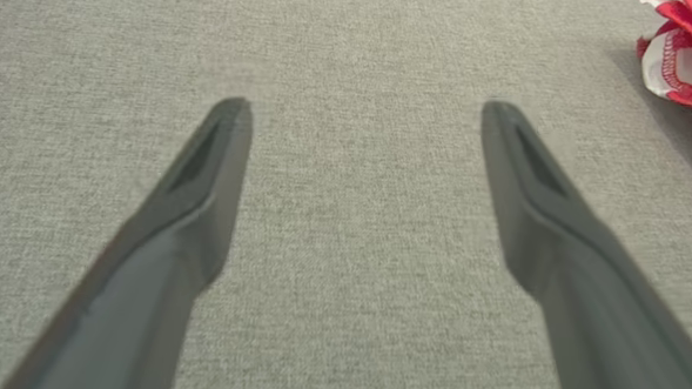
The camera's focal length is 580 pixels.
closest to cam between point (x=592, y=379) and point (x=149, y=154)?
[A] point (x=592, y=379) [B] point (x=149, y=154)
[A] point (x=592, y=379)
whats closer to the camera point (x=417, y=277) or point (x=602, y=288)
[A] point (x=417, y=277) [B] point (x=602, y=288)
[B] point (x=602, y=288)
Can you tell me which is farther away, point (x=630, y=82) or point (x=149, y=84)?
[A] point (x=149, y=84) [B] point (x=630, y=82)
[B] point (x=630, y=82)
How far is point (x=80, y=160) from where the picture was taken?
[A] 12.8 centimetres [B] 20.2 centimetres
[B] 20.2 centimetres
